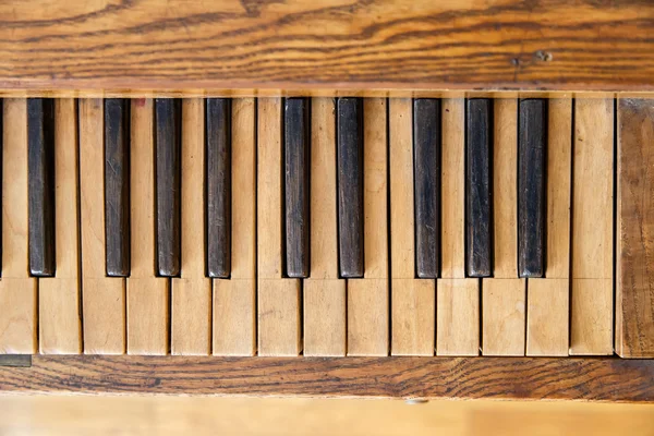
Please report the distance between the lens and the black key at (351, 186). -> 53.1cm.
How far from the camera would you say the worn black key at (219, 185) is? -> 53.5cm.
please estimate depth for the piano key at (375, 242) -> 53.6cm.
What depth does the camera see point (110, 40) at? -> 49.2cm.
